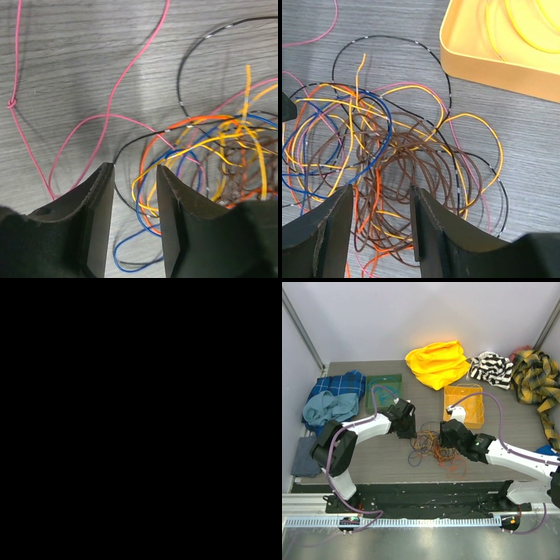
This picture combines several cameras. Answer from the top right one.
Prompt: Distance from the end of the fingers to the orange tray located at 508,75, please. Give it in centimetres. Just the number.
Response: 13.2

